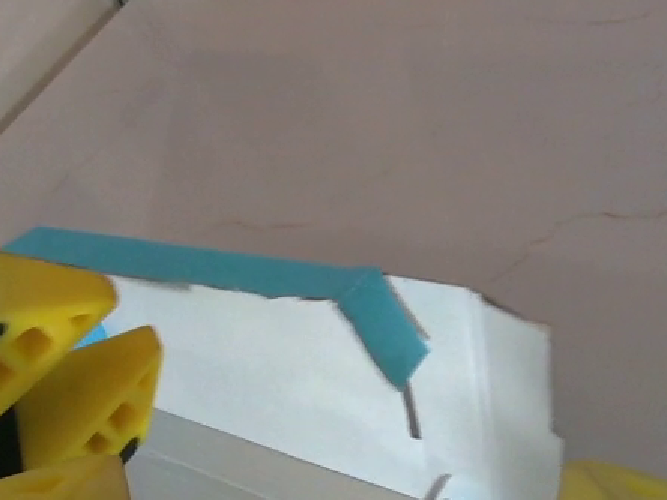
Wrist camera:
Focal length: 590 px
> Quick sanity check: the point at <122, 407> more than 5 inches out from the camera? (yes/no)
yes
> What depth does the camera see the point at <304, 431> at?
10.9 inches
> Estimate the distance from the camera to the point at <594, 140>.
13.9 inches
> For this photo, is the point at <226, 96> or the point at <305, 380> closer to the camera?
the point at <305, 380>
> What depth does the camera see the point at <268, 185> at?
17.4 inches
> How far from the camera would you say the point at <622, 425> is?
9.9 inches
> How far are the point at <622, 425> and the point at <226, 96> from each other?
16.7 inches
